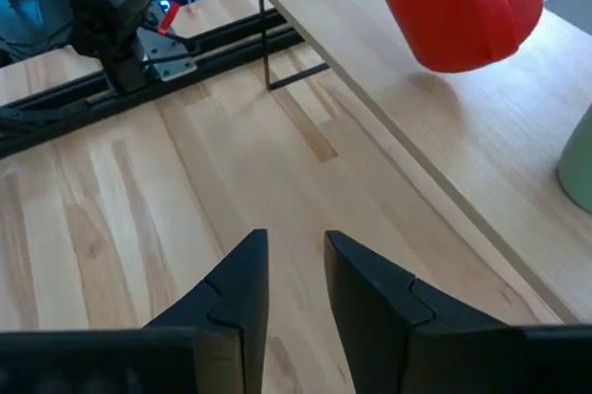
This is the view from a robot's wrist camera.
By how much, and which way, is the red mug off to the side of the gripper? [inches] Reply in plain English. -> Roughly 4.3 in right for the red mug.
find the forward offset of the red mug from the fingertips along the gripper's pointing direction
[inches] Reply in plain English. -> Estimated 6.3 in.
From what the wrist cam shows, up or down to be dead-on the red mug? Reply in plain English. -> The gripper should go up.
